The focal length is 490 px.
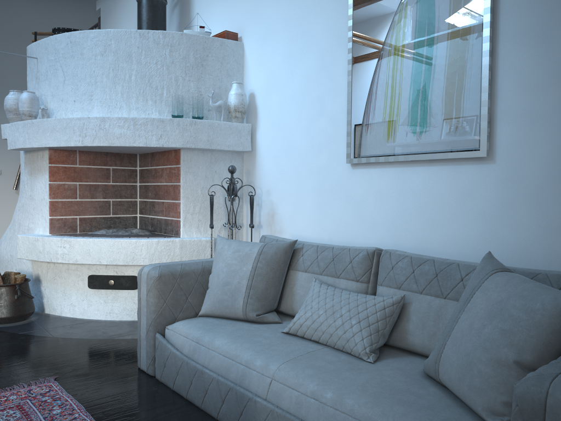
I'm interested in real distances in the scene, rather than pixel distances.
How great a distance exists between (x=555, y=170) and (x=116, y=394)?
2403 mm

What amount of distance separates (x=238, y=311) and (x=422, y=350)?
98 cm

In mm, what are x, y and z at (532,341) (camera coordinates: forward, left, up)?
(1440, -748, -389)

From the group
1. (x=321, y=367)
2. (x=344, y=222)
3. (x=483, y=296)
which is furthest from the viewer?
(x=344, y=222)

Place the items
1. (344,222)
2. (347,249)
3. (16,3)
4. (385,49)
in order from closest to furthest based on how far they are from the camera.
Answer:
(347,249), (385,49), (344,222), (16,3)

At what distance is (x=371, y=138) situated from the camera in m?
3.07

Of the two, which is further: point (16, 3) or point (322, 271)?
point (16, 3)

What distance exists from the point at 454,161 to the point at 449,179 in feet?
0.34

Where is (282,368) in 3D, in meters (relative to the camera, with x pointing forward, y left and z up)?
(1.97, -0.01, -0.64)

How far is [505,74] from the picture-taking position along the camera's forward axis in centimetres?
245

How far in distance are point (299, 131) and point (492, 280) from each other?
2212 mm

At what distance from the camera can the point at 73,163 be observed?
13.5ft

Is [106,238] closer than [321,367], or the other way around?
[321,367]

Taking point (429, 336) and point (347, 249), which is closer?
point (429, 336)

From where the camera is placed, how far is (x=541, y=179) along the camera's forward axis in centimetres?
233

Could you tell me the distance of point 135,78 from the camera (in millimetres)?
3846

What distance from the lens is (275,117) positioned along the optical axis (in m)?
3.85

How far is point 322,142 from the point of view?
136 inches

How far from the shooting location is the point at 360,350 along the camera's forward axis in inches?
79.2

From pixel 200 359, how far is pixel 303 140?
1853 mm

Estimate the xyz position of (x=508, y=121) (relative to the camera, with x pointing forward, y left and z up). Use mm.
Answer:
(2445, -1145, 445)

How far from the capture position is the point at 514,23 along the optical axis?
7.91 feet

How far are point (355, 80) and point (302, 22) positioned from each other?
0.76 metres
